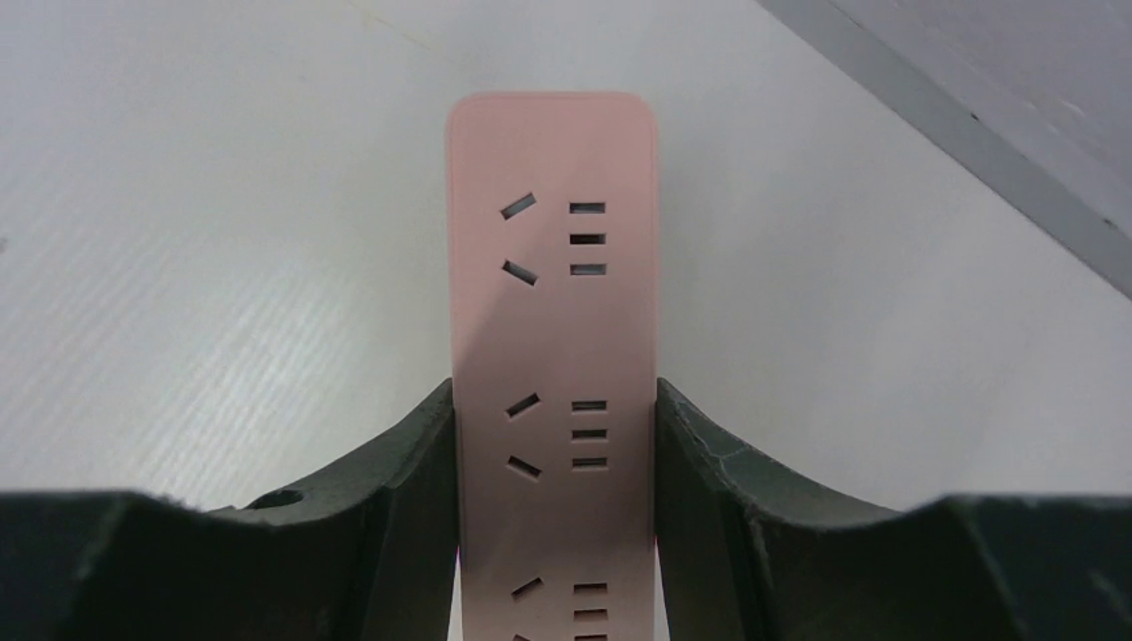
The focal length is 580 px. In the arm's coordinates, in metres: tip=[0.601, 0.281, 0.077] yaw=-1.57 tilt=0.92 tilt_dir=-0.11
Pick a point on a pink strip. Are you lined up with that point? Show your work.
Pink strip: at (551, 174)
Spot straight below the gripper: (556, 387)
Gap right in the picture ≈ -0.005 m
Gap up in the picture ≈ 0.047 m
Picture right, in the arm's axes = (cos(yaw), sin(yaw)) = (cos(-1.57), sin(-1.57)) = (0.001, -1.000)
Picture up, in the arm's axes = (-sin(yaw), cos(yaw)) = (1.000, 0.001)
Move = gap right · picture right + gap up · picture up = -0.005 · (0.001, -1.000) + 0.047 · (1.000, 0.001) = (0.047, 0.005) m
Goal = tip + move = (0.601, 0.281) + (0.047, 0.005) = (0.648, 0.286) m
Length of the move = √(0.047² + 0.005²) = 0.047 m
Lined up (within 0.02 m)? 0.047 ≥ 0.02, so no
